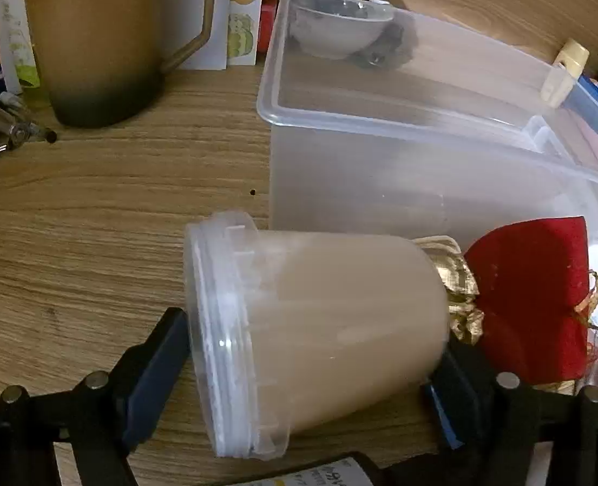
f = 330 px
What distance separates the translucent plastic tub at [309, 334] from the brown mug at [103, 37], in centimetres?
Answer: Roughly 17.8 cm.
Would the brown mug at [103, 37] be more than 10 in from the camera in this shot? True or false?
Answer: false
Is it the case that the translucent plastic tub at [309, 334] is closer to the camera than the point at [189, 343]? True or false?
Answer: true
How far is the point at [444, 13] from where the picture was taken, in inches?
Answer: 11.1 in from the camera.
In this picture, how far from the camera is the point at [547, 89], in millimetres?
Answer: Roughly 214 mm from the viewpoint.
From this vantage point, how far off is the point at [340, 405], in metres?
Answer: Depth: 0.076 m.
